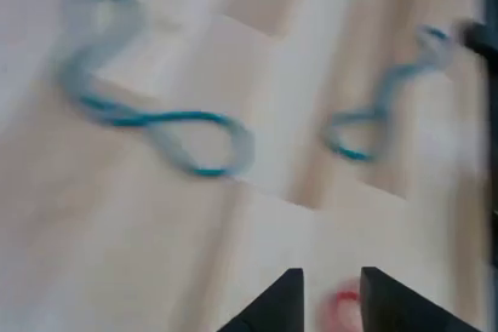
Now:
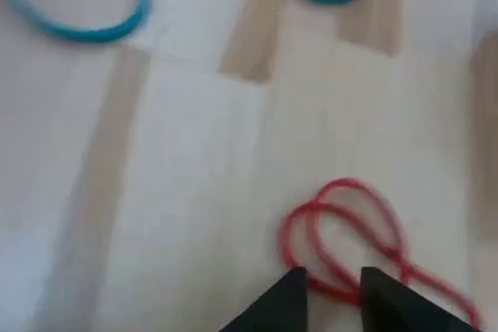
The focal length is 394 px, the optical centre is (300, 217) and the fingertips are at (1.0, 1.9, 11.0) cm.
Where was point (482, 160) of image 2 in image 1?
[459, 269]
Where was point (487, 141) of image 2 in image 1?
[463, 255]
